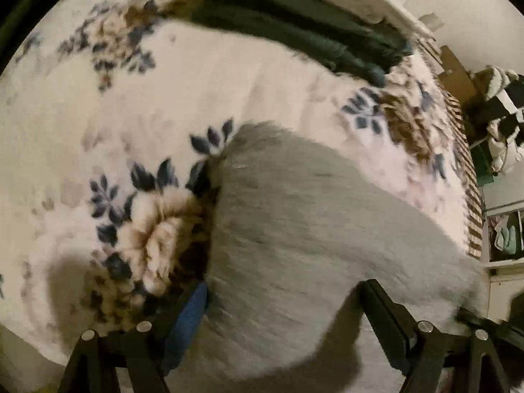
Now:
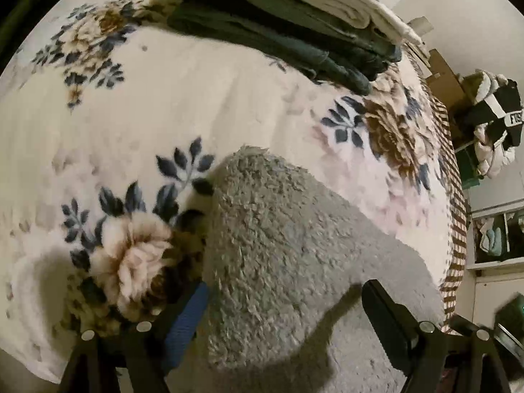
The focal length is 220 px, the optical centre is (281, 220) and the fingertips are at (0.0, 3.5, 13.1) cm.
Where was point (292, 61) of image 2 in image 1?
[313, 54]
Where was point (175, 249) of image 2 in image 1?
[205, 224]
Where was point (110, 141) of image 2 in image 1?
[142, 120]
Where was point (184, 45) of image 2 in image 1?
[210, 37]
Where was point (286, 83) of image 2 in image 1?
[308, 73]
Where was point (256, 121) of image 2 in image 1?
[282, 106]
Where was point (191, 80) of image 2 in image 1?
[219, 68]
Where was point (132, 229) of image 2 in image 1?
[163, 204]
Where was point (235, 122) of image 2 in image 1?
[263, 107]
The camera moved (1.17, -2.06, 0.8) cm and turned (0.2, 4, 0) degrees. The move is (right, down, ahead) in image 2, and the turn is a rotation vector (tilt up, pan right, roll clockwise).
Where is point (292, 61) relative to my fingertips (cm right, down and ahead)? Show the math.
In image 1: (313, 54)
Lens distortion: too large to triangulate
Depth by eye ≈ 23.3 cm
Right of the camera ≈ 1.4 cm
Down from the camera ≈ -21.0 cm
Offset = (right, down, depth) − fingertips = (1.4, -21.0, 23.3) − (0.0, 3.5, 13.1) = (1.4, -24.5, 10.2) cm
Between the fingers? no
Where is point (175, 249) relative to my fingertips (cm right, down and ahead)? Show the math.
In image 1: (205, 224)
Lens distortion: too large to triangulate
Depth by eye ≈ 17.1 cm
Right of the camera ≈ -9.1 cm
Down from the camera ≈ 2.4 cm
Offset = (right, down, depth) − fingertips = (-9.1, 2.4, 17.1) − (0.0, 3.5, 13.1) = (-9.1, -1.1, 4.0) cm
Between the fingers? no
